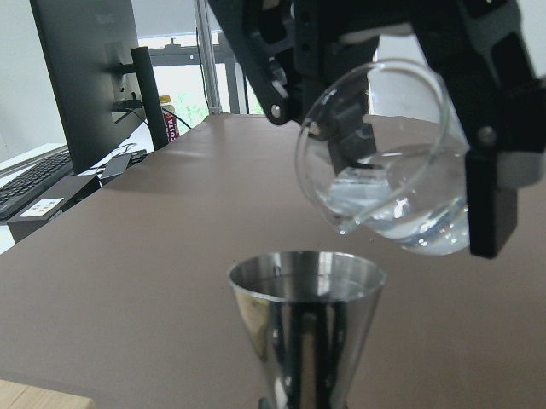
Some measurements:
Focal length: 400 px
Q1. Tell me if the point at (440, 197) is nearer to the camera than 29 centimetres. True or false?
A1. True.

Q2. Checking: how far is the point at (515, 334) from my camera right now? Round it. Tell me briefly.
A2. Maybe 36 centimetres.

Q3. Out of the point at (20, 112) and the point at (333, 311), which one is the farther away? Tell me briefly.
A3. Looks like the point at (20, 112).

Q4. Could you estimate how far the point at (92, 313) is from the camera? Round it. Tell me briefly.
A4. About 44 centimetres.

Q5. What is the distance between the camera and the point at (55, 80)? Round it. Tell me briefly.
A5. Estimated at 68 centimetres.

Q6. Tell me the distance from the camera to the point at (236, 215). Round it. Tell me briefly.
A6. Maybe 62 centimetres.

